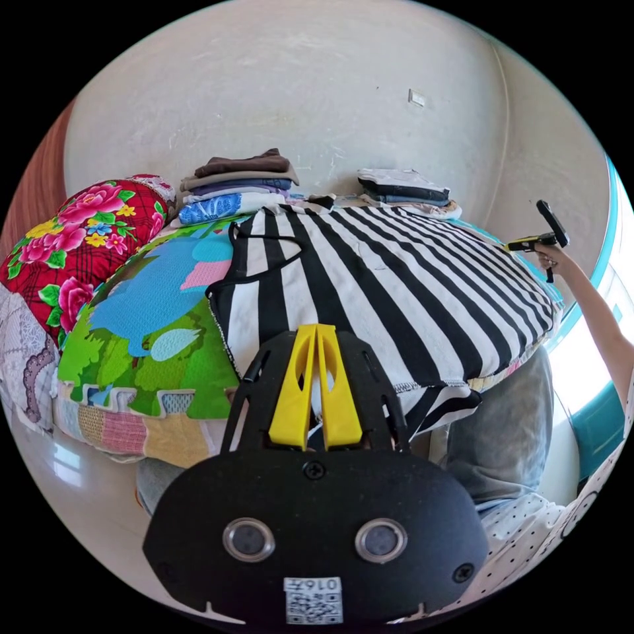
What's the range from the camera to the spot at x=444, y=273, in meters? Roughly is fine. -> 0.29
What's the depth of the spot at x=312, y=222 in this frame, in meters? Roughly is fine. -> 0.48
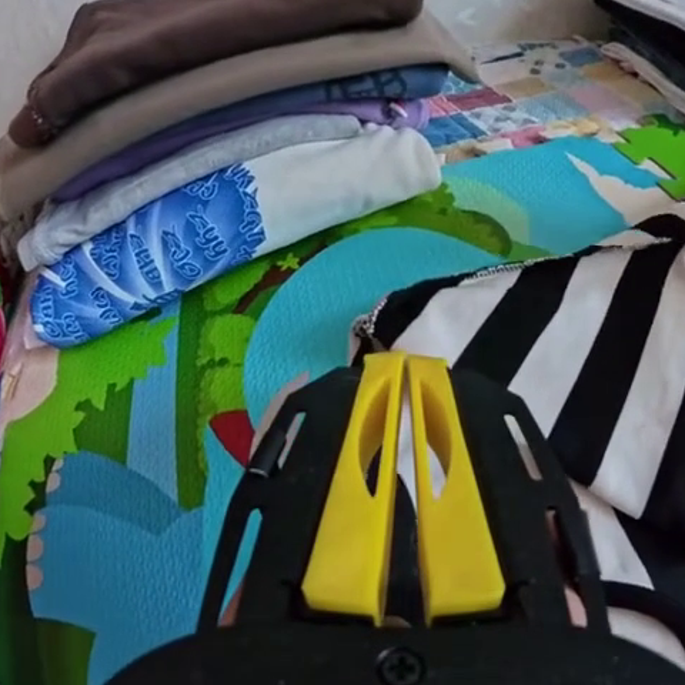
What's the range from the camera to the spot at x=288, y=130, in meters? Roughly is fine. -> 0.32
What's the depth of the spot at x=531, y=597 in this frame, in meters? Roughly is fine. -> 0.05
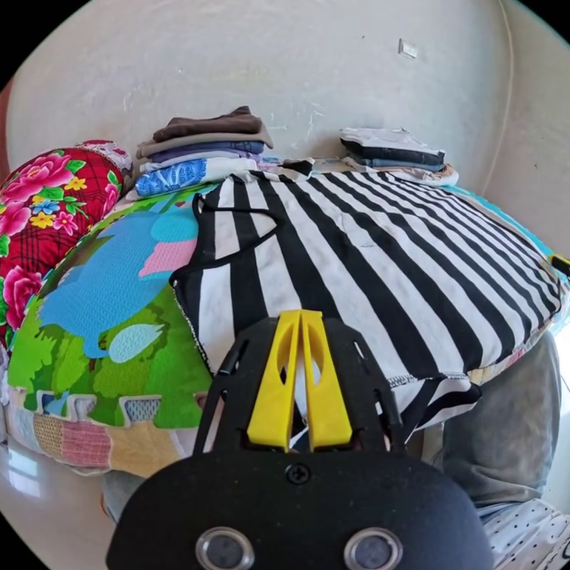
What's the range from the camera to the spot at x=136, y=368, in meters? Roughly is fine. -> 0.17
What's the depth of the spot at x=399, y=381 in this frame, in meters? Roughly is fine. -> 0.15
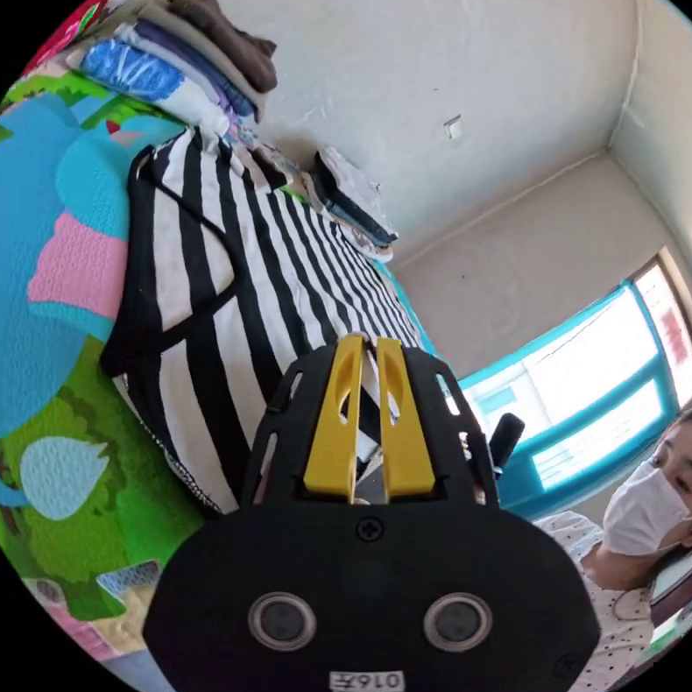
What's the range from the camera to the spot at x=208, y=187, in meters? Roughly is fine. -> 0.32
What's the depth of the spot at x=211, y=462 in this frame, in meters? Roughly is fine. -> 0.16
